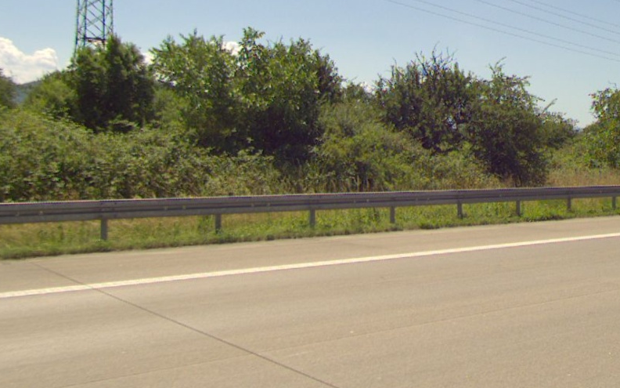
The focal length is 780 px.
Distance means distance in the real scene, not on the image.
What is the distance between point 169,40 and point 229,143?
1392 cm

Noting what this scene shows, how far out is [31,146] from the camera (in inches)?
859

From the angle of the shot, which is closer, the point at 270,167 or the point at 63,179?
the point at 63,179

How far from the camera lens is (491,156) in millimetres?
31754

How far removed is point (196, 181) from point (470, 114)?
16277 millimetres

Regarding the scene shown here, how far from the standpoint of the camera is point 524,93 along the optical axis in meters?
32.1

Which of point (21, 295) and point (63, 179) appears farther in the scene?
point (63, 179)

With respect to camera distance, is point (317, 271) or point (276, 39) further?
point (276, 39)

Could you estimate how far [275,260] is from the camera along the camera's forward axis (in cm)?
1111

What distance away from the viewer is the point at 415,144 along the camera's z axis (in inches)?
1167

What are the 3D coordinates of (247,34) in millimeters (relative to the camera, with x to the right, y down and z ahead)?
(-2092, -5267, 27049)

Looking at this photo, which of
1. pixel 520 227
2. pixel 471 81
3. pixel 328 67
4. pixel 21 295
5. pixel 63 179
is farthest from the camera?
pixel 471 81

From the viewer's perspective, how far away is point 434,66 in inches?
1373

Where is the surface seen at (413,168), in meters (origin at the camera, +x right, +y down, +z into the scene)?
(3.69, -0.88, 27.23)

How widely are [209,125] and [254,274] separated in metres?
16.8

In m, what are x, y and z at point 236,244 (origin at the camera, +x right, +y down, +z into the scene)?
(-1.18, 0.79, 13.13)

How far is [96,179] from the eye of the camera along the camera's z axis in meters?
21.0

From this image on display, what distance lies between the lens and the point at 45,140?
21161 mm

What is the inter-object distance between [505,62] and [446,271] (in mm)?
25161

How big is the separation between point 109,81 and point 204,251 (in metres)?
23.6

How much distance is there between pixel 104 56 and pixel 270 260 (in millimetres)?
25417

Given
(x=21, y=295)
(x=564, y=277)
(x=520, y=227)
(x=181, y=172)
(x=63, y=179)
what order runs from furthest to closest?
(x=181, y=172) > (x=63, y=179) > (x=520, y=227) > (x=564, y=277) > (x=21, y=295)

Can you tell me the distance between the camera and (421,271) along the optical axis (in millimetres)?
9858
